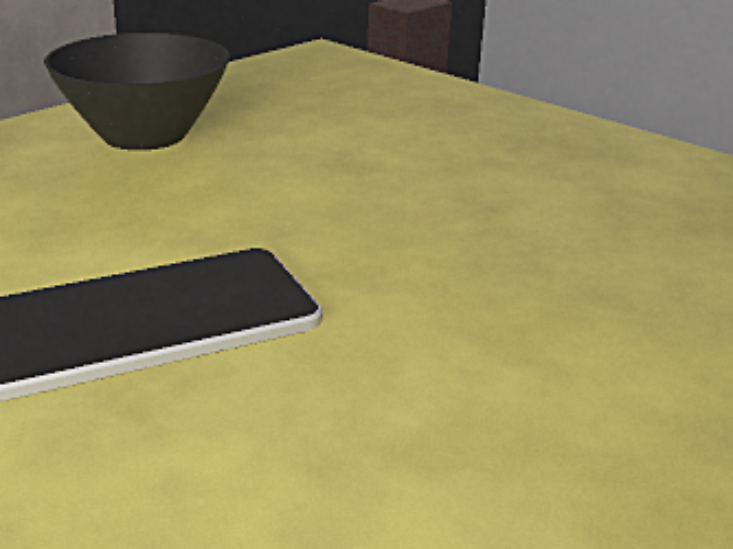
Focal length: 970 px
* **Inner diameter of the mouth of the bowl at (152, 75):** 0.12 meters
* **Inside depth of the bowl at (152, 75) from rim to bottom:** 0.05 meters
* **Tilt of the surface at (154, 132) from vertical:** 34°
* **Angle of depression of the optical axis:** 29°
